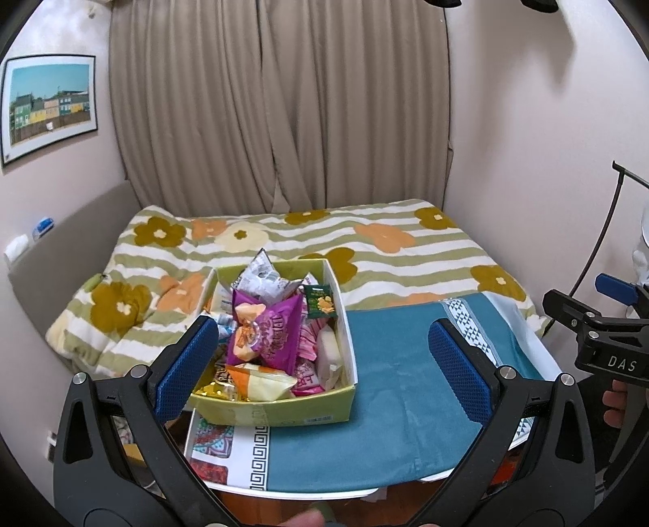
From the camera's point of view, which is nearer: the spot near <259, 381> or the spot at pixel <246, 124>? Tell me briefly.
The spot near <259, 381> is nearer.
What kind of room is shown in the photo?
A bedroom
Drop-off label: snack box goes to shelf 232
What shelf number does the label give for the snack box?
The label says the snack box goes to shelf 232.
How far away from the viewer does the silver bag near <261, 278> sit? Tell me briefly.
Maybe 46.6cm.
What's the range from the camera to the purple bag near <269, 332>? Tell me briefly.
35.0cm or so.
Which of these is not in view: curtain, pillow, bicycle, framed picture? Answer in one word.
Bicycle
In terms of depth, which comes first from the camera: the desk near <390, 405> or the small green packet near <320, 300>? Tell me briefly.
The desk is closer.
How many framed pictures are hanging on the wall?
There is one framed picture on the wall.
